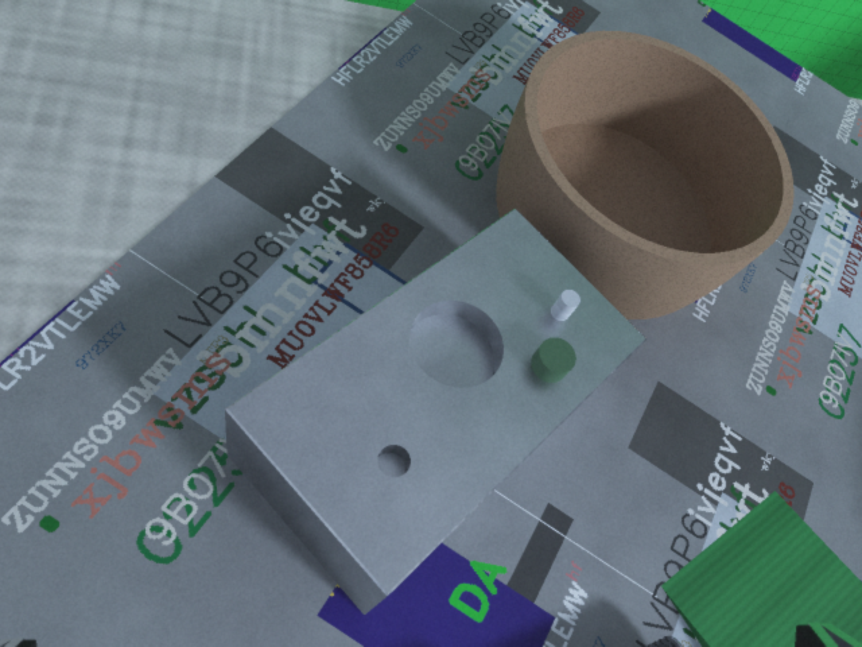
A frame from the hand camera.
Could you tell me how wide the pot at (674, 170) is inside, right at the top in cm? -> about 9.7 centimetres
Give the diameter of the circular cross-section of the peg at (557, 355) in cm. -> about 1.1 centimetres
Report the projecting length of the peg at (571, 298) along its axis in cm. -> about 0.9 centimetres
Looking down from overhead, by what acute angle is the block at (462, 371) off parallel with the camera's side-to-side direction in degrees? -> about 44 degrees
